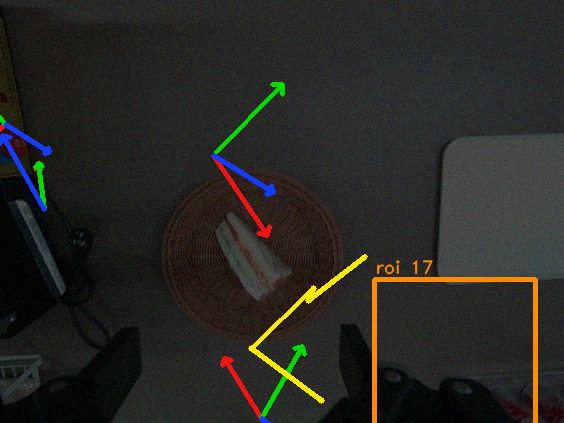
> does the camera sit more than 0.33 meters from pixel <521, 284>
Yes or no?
yes
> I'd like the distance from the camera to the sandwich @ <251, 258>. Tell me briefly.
About 0.509 meters.
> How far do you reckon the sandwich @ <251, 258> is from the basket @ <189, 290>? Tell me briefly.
Looks like 0.148 meters.
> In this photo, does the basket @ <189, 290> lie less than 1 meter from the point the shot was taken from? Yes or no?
yes
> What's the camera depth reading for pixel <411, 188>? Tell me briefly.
Its depth is about 0.601 meters.
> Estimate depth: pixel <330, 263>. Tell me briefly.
The camera is 0.576 meters from pixel <330, 263>.
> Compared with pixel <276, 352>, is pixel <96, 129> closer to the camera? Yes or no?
yes
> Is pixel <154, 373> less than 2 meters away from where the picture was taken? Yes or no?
yes
